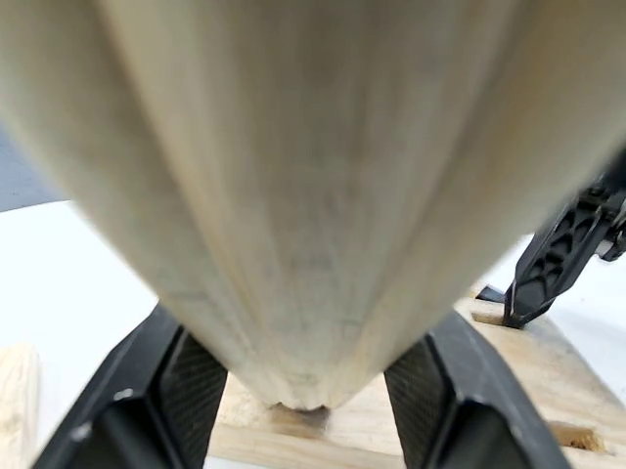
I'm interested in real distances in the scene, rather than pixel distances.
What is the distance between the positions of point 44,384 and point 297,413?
0.488ft

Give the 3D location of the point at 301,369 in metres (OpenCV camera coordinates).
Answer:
(-0.003, 0.028, 0.068)

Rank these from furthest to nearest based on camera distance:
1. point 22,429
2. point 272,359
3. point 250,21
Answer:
point 22,429 → point 272,359 → point 250,21

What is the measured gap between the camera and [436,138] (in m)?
0.03

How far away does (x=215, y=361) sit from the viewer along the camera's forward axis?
70 millimetres

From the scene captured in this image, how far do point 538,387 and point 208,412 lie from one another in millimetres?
161

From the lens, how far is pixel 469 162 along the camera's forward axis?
3.4 centimetres

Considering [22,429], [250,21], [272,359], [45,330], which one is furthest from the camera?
[45,330]

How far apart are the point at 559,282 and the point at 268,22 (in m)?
0.24

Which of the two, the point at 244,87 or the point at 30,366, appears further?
the point at 30,366

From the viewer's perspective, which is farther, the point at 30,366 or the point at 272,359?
the point at 30,366

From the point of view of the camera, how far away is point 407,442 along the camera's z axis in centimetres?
6.8

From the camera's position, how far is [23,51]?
27 mm

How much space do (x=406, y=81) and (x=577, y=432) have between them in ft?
0.59

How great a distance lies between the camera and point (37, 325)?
192 millimetres

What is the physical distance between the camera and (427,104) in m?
0.03

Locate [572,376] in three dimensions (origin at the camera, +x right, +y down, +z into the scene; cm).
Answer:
(13.6, 6.6, 15.4)

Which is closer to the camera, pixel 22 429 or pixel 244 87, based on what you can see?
pixel 244 87

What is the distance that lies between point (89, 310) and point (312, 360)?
21.7cm

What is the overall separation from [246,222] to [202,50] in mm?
19

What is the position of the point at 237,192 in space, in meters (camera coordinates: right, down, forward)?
(-0.009, -0.007, 0.036)

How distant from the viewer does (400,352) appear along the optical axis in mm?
68

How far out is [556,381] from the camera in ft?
0.49
